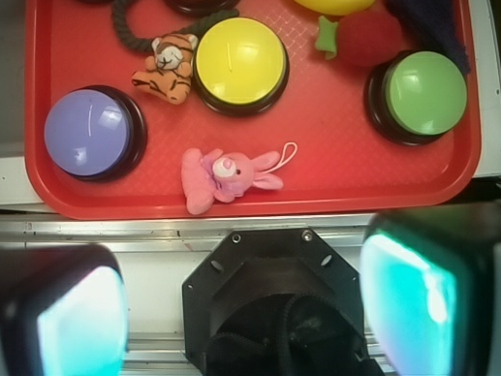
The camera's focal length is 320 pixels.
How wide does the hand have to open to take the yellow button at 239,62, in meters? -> 0.080 meters.
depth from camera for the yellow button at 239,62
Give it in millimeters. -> 260 millimeters.
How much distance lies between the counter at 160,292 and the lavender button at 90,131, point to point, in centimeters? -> 15.3 centimeters.
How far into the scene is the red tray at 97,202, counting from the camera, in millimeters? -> 284 millimeters.
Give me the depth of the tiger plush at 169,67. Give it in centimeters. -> 26.3 centimeters.
